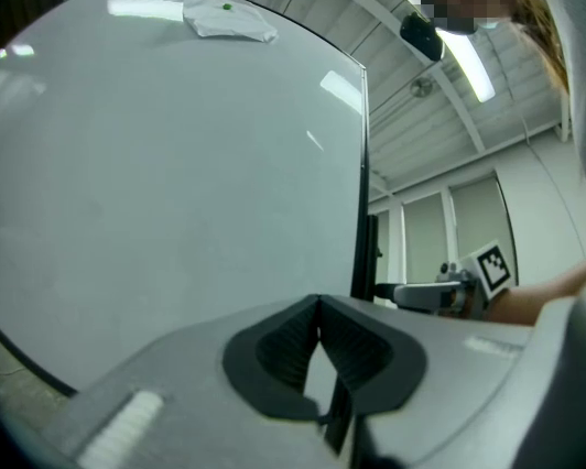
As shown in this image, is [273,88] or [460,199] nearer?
[273,88]

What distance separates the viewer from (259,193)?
0.168 m

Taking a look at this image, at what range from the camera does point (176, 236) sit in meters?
0.132

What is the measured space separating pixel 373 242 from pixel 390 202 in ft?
9.581

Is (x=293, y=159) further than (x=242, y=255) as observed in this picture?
Yes

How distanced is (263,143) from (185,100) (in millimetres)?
109

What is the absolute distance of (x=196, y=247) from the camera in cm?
13.8

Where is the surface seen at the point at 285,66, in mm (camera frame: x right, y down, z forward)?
(-21, -294, 209)

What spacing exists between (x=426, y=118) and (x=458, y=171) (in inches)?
38.29

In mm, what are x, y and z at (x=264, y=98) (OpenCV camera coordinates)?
(-43, -185, 184)

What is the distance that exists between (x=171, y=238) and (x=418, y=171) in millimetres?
2889

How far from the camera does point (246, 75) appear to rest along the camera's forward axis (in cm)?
17.6

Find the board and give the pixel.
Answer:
(152, 177)

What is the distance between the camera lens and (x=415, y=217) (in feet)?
7.103

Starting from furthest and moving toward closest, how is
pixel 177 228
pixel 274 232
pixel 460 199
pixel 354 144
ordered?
pixel 460 199 > pixel 354 144 > pixel 274 232 > pixel 177 228

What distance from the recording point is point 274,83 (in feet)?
0.639

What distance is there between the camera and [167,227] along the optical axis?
12.9 cm

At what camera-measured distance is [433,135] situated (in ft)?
4.479
